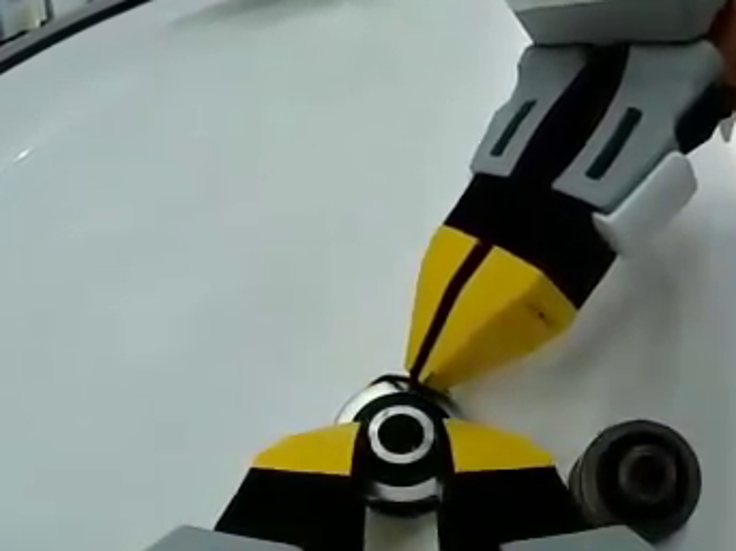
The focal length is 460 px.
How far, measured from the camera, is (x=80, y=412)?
0.157m

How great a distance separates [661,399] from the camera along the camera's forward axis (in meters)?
0.140

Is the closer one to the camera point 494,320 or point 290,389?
point 494,320

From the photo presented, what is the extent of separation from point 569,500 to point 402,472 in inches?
2.19

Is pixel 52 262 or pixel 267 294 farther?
pixel 52 262

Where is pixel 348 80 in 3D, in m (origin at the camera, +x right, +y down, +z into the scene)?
(-0.019, -0.164, 0.361)

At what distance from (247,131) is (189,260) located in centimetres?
13.1

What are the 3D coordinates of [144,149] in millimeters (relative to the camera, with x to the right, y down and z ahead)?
(-173, -90, 308)

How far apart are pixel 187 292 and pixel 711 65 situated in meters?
0.221

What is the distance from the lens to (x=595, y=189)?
10.7cm

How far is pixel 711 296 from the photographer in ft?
0.551

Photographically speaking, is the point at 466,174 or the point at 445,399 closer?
the point at 445,399

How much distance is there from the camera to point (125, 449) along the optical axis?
0.146 meters

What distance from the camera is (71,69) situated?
544 mm

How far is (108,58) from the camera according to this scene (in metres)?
0.544

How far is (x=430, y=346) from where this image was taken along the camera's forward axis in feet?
0.446

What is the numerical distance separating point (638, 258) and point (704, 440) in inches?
3.83
